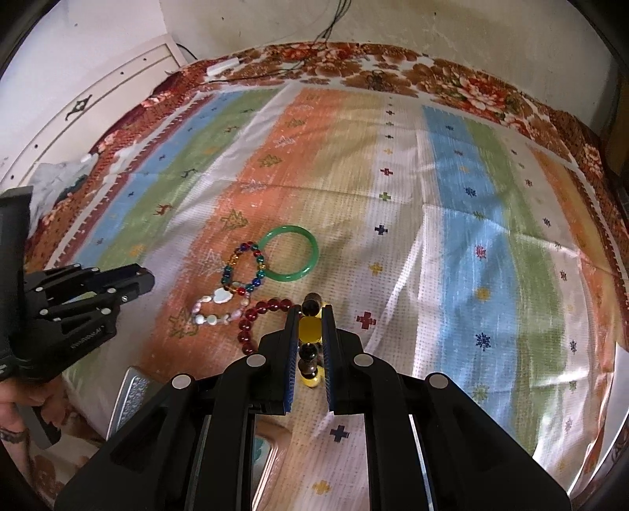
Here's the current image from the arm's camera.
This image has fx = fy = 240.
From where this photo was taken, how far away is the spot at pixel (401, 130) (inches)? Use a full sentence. Measured from the camera, the spot at pixel (401, 130) is 16.2 in away.
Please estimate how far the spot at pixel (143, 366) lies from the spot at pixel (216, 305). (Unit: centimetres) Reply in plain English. Straight-line distance, the spot at pixel (143, 366) to the spot at pixel (216, 305): 12.0 cm.
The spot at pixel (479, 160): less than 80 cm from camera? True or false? True
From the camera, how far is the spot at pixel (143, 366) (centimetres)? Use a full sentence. Relative to the camera, the spot at pixel (143, 366) sits at a depth of 20.5 cm.
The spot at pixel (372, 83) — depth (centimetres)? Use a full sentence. Measured from the camera, the spot at pixel (372, 83) is 56.1 cm away.
